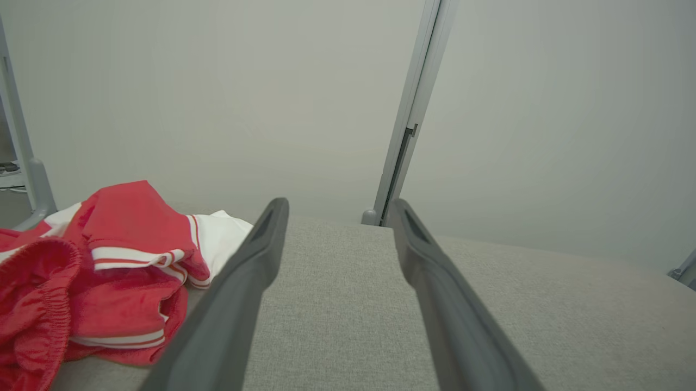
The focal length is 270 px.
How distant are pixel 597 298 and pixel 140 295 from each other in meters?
0.555

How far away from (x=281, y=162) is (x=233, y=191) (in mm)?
169

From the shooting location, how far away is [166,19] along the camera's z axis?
1.863 feet

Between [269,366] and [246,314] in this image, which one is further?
[269,366]

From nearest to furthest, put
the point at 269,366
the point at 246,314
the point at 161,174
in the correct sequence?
the point at 246,314, the point at 269,366, the point at 161,174

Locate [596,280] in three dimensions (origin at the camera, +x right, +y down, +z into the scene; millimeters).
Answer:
(406, 150, 416)

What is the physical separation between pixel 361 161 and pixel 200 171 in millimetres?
435

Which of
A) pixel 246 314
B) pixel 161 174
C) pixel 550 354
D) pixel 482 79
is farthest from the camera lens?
pixel 161 174

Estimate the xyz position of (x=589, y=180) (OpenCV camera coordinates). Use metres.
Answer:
(0.683, -0.025, 0.725)

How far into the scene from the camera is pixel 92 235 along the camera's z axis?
0.653 feet

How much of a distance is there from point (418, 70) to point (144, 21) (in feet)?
2.069

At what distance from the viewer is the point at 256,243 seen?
80 mm

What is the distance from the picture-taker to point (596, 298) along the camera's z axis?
36.9 cm

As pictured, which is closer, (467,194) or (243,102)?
(243,102)

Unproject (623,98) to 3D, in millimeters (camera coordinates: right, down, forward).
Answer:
(697, -230, 634)

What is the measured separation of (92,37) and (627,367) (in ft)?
3.573

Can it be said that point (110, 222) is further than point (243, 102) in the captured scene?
No

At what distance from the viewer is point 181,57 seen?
1.967 ft

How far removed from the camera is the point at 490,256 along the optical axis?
16.92 inches

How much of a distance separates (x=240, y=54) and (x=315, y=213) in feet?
1.450

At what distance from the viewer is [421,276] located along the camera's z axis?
7.6 cm

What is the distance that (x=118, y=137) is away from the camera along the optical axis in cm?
67.5

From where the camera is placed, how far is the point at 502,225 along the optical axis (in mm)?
791
